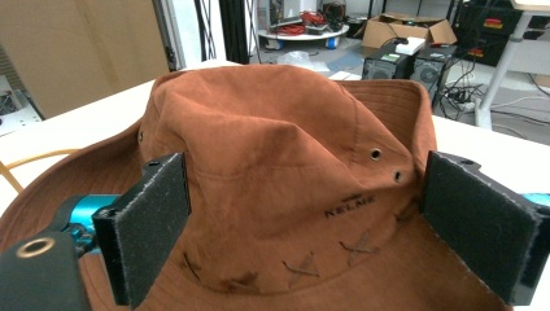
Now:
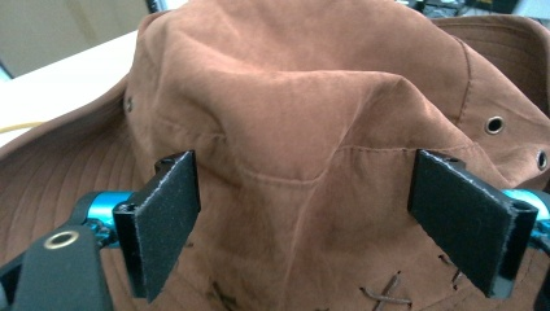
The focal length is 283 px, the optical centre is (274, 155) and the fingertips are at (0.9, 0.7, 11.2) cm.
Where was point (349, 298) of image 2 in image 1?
[274, 268]
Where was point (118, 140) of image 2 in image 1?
[131, 163]
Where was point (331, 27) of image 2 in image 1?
[275, 90]
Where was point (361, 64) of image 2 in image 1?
[292, 113]
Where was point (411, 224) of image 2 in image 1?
[313, 219]
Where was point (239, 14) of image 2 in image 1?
[213, 81]
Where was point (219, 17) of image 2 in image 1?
[199, 82]
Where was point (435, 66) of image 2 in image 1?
[337, 116]
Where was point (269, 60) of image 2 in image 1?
[229, 108]
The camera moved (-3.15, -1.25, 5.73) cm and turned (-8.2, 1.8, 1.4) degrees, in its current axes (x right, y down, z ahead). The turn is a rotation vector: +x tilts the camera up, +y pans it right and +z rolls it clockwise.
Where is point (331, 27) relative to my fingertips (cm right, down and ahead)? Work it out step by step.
In image 1: (275, 90)
Lens distortion: small
With the camera's turn undone = (275, 90) rotated by (8.2, -1.8, -1.4) degrees = (264, 46)
Parallax in x = 264 − 331 = -67 px
Pixels from centre = 264 − 274 = -10 px
Depth = (focal length × move right − pixels from centre × move ahead) / parallax = (283 × (-3.15) − (-10) × 5.73) / (-67) = (-891.45 − (-57.3)) / (-67) = -834.15 / (-67) = 12.4 cm
Right of the camera = (x − centre x) × depth / focal length = (331 − 274) × 12.4 / 283 = 2.5 cm
Down from the camera = (y − centre y) × depth / focal length = (27 − 155) × 12.4 / 283 = -5.6 cm
From the fingertips = (right, down, depth) − fingertips = (2.5, -5.6, 12.4) − (0.9, 0.7, 11.2) = (1.6, -6.3, 1.2) cm
If I closed now, would that point be between the fingertips? no
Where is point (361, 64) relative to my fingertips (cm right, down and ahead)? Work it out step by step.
In image 1: (292, 113)
Lens distortion: small
With the camera's turn undone = (292, 113) rotated by (8.2, -1.8, -1.4) degrees = (282, 70)
Parallax in x = 282 − 361 = -79 px
Pixels from centre = 282 − 274 = 8 px
Depth = (focal length × move right − pixels from centre × move ahead) / parallax = (283 × (-3.15) − 8 × 5.73) / (-79) = (-891.45 − 45.84) / (-79) = -937.29 / (-79) = 11.9 cm
Right of the camera = (x − centre x) × depth / focal length = (361 − 274) × 11.9 / 283 = 3.7 cm
Down from the camera = (y − centre y) × depth / focal length = (64 − 155) × 11.9 / 283 = -3.8 cm
From the fingertips = (right, down, depth) − fingertips = (3.7, -3.8, 11.9) − (0.9, 0.7, 11.2) = (2.8, -4.5, 0.7) cm
If I closed now, would that point be between the fingertips? no
